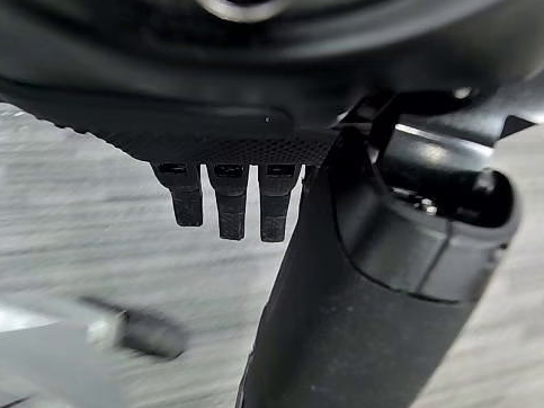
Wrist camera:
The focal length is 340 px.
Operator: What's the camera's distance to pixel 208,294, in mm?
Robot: 555 mm
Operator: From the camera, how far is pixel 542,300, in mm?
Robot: 756 mm
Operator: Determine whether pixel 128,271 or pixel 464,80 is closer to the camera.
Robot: pixel 464,80
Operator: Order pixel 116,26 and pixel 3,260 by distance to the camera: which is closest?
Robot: pixel 116,26
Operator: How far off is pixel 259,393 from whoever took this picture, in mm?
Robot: 74 mm
